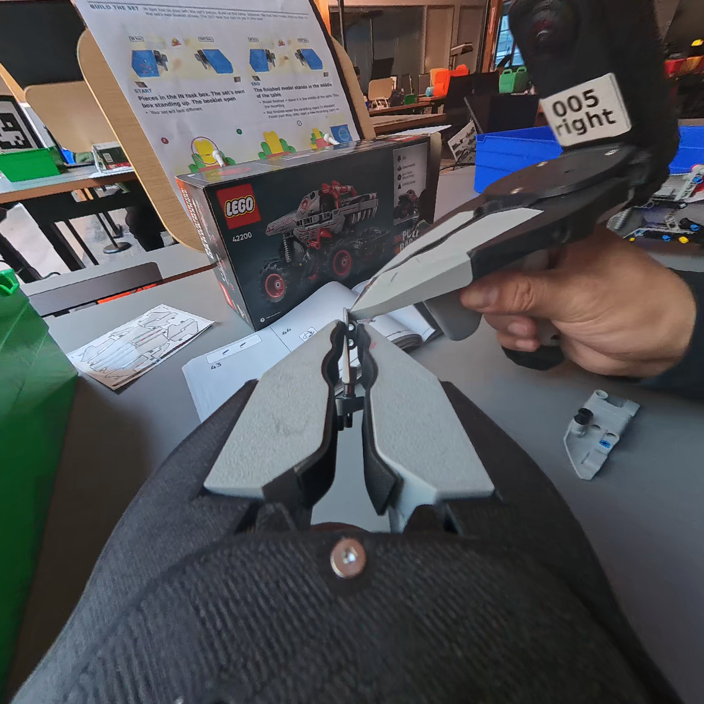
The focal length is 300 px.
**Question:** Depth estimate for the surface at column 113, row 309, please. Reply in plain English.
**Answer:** Depth: 38.6cm.

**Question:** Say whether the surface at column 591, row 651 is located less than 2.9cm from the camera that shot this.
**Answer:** no

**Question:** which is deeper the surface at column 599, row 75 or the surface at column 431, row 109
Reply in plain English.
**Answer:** The surface at column 431, row 109, I'd say.

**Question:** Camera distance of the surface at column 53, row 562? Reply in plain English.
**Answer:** The camera is 16.5cm from the surface at column 53, row 562.

